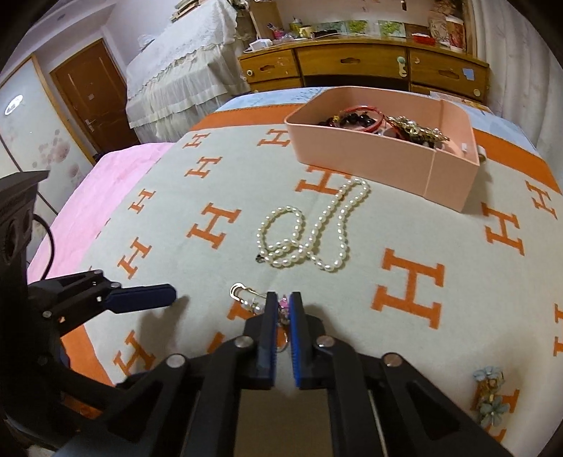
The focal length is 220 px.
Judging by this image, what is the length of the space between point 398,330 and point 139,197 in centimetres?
36.4

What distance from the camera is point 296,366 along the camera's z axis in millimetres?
68

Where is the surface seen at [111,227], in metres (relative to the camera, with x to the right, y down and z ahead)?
(-0.265, -0.005, 0.269)

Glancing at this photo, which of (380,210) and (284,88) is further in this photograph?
(284,88)

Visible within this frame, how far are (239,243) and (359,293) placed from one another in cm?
10.0

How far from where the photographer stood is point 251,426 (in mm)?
88

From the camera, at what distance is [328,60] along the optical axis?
0.737 meters

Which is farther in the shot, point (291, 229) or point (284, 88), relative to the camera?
point (284, 88)

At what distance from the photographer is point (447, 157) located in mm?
115

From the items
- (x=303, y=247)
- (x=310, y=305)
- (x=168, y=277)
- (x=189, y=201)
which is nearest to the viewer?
(x=310, y=305)

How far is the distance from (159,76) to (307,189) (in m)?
1.762

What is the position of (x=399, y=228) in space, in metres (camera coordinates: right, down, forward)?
(0.086, -0.001, 0.145)

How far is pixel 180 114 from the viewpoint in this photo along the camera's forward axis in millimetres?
1290

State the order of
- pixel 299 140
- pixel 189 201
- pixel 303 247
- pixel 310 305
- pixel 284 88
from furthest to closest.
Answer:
pixel 284 88 → pixel 189 201 → pixel 299 140 → pixel 303 247 → pixel 310 305

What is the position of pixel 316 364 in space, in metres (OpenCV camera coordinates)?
(0.013, 0.049, 0.068)

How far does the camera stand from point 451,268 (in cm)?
11.4

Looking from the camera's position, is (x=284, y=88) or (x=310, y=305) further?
(x=284, y=88)

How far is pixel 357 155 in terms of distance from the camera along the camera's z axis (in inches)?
6.72

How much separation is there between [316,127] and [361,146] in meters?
0.041

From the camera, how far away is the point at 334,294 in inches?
5.11

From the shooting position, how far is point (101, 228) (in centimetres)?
28.2

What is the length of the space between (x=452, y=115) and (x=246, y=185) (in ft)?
0.819

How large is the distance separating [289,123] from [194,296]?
0.563 ft
